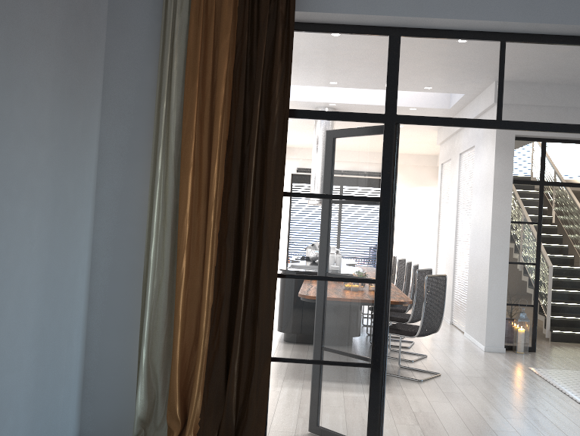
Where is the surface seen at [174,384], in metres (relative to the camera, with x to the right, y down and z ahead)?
(-0.66, 0.94, 3.86)

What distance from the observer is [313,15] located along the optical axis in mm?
4077

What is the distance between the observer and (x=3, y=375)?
120 inches

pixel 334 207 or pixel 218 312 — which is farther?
pixel 334 207

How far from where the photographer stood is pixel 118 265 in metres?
4.06

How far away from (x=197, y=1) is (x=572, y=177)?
240 inches

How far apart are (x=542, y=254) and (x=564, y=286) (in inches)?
41.9

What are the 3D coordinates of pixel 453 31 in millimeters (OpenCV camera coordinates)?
(1029, -1169, 4172)

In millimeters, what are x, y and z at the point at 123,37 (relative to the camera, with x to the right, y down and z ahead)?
(-1010, -1091, 4077)

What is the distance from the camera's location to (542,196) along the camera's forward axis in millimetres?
8417

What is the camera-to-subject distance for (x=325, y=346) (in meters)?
4.20

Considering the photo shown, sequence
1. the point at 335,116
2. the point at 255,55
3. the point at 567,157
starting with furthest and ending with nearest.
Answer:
the point at 567,157, the point at 335,116, the point at 255,55

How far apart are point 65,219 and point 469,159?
24.3ft

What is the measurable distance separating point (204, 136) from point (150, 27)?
2.49 ft

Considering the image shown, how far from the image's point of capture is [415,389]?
239 inches

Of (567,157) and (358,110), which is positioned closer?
(358,110)

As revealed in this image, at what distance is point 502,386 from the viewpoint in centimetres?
639

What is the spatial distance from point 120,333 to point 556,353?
623 centimetres

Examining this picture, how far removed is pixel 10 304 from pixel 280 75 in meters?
1.90

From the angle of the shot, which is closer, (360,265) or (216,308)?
(216,308)

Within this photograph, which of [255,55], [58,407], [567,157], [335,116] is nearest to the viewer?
[58,407]

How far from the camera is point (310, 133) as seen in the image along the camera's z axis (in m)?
4.23

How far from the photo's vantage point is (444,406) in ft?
18.1
